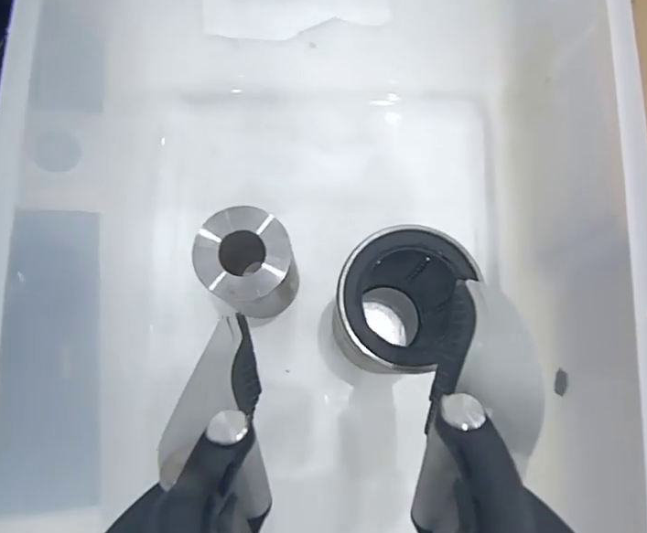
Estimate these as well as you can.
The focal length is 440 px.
The picture puts the silver slotted cylinder seen at (247, 265) at a depth of 18.0 cm.
The estimated distance from the bin seen at (635, 124) to the silver slotted cylinder seen at (247, 265) is 14.4 cm.
The depth gap between the spot at pixel (251, 7) and the farther spot at pixel (400, 129) is 4.6 cm.
